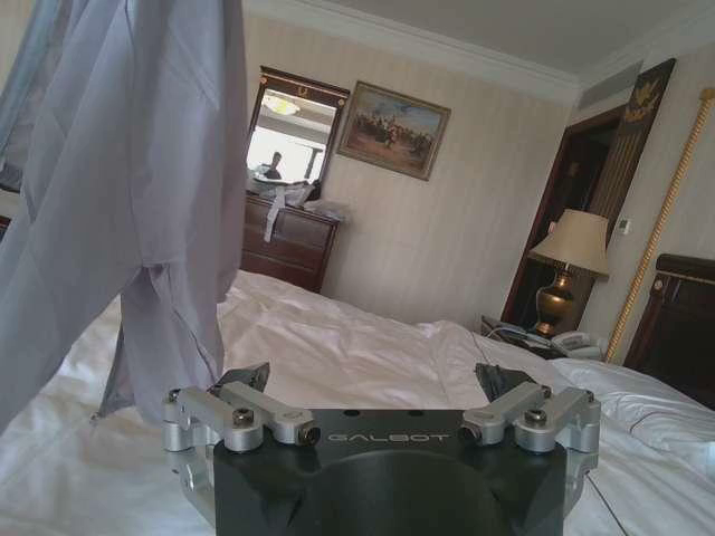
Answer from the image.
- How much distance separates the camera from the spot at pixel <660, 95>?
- 2423 mm.
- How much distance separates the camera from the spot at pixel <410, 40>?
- 3548 mm.
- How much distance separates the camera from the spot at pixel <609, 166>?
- 2726 mm.
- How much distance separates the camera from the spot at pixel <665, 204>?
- 2127 mm.
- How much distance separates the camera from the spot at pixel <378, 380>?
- 1066 mm.
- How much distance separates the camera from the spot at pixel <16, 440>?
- 516 mm.
